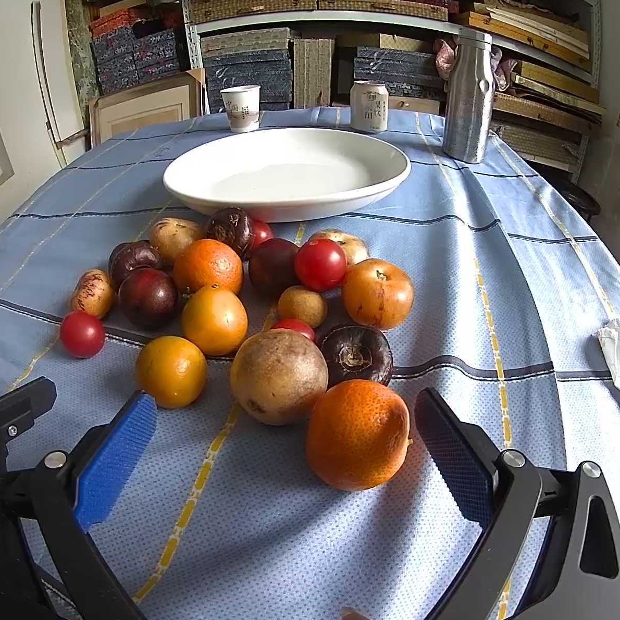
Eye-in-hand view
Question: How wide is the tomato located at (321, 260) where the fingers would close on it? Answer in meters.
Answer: 0.030 meters.

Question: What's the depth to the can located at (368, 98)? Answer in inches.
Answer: 17.1 inches.

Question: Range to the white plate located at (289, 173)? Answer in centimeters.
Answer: 34.7 centimeters.

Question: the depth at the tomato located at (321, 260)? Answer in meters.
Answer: 0.178 meters.

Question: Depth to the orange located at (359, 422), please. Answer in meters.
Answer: 0.108 meters.

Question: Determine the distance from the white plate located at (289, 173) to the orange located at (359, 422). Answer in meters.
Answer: 0.307 meters.

